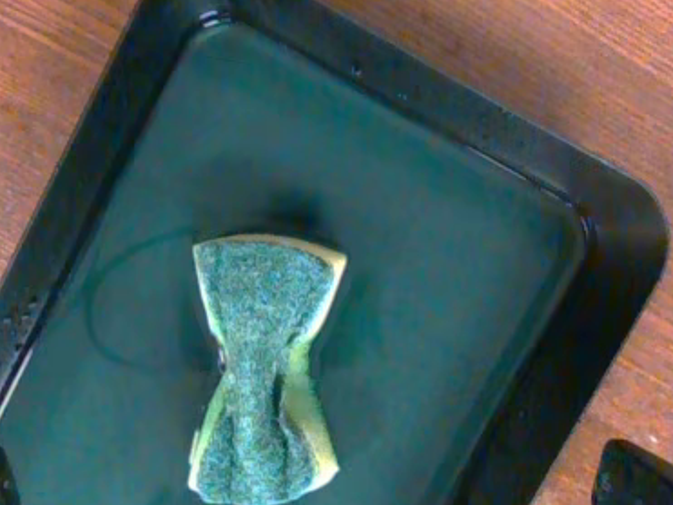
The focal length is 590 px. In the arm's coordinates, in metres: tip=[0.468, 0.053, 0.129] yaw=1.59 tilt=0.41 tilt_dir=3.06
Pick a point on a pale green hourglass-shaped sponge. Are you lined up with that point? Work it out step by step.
Pale green hourglass-shaped sponge: at (262, 458)
Going straight down, the gripper lands at: (293, 352)
Error right in the image ≈ -0.011 m
Error up in the image ≈ -0.038 m
Image right, in the arm's axes = (cos(yaw), sin(yaw)) = (cos(1.59), sin(1.59)) = (-0.019, 1.000)
Image up, in the arm's axes = (-sin(yaw), cos(yaw)) = (-1.000, -0.019)
Move = error right * image right + error up * image up = -0.011 * (-0.019, 1.000) + (-0.038) * (-1.000, -0.019) = (0.038, -0.010) m
Target = tip + move = (0.468, 0.053) + (0.038, -0.010) = (0.506, 0.043) m
Distance to move = sqrt(0.038^2 + (-0.010)^2) = 0.039 m
Lined up (within 0.02 m)? 0.039 >= 0.02, so no
